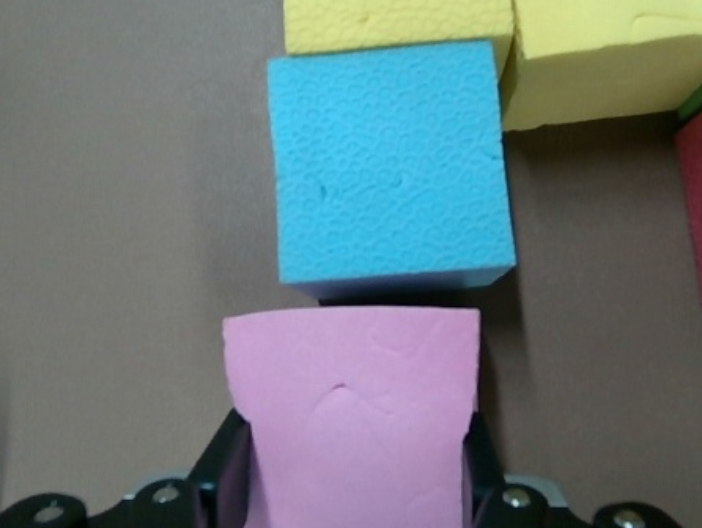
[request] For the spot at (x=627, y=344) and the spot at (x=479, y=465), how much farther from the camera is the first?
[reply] 65 mm
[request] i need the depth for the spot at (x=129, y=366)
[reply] 216 mm
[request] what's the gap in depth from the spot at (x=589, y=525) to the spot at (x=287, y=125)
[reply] 40 mm
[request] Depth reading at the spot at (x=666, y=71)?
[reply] 169 mm
